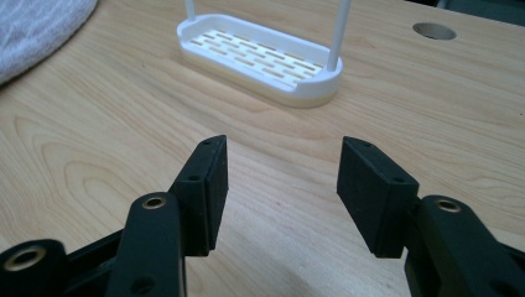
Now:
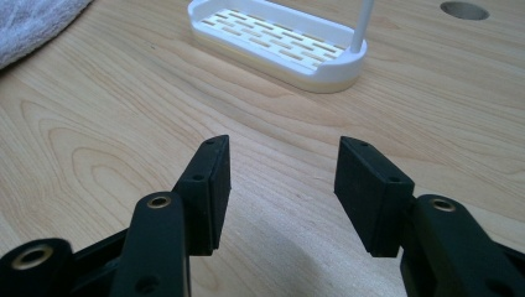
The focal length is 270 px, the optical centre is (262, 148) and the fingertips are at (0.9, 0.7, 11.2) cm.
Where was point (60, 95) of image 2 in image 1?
[53, 112]
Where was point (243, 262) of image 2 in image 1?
[225, 266]
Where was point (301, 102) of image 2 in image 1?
[282, 116]
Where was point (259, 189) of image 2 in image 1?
[242, 198]
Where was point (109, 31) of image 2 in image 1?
[102, 50]
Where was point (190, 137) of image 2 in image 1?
[178, 150]
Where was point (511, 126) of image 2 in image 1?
[473, 137]
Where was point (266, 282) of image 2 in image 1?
[247, 284]
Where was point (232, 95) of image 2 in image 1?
[217, 111]
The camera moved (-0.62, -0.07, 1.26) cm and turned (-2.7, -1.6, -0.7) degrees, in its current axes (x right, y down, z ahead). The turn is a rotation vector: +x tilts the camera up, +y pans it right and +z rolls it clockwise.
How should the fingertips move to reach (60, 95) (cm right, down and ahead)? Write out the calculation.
Same point in image 1: (53, 112)
Lens distortion: small
Corrected for the turn = (53, 112) rotated by (2.7, 1.6, 0.7) degrees = (64, 97)
Disparity in x = 64 - 60 = 4 px, too small to triangulate
Depth ≈ 20.3 cm
Right of the camera ≈ -15.4 cm
Down from the camera ≈ -4.0 cm
Offset = (right, down, depth) - fingertips = (-15.4, -4.0, 20.3) - (0.9, 0.7, 11.2) = (-16.3, -4.7, 9.1) cm
Between the fingers? no
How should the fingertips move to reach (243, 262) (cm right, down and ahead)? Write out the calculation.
Same point in image 1: (225, 266)
Lens distortion: small
Corrected for the turn = (225, 266) rotated by (2.7, 1.6, 0.7) degrees = (232, 250)
Disparity in y = 250 - 262 = -12 px
Pixels from centre = 250 - 148 = 102 px
Depth = (focal length × move down - pixels from centre × move ahead) / disparity = (270 × (-0.07) - 102 × 1.26) / (-12) = (-18.9 - 128.52) / (-12) = -147.42 / (-12) = 12.3 cm
Right of the camera = (x - centre x) × depth / focal length = (243 - 262) × 12.3 / 270 = -0.9 cm
Down from the camera = (y - centre y) × depth / focal length = (262 - 148) × 12.3 / 270 = 5.2 cm
Offset = (right, down, depth) - fingertips = (-0.9, 5.2, 12.3) - (0.9, 0.7, 11.2) = (-1.8, 4.5, 1.1) cm
Between the fingers? no
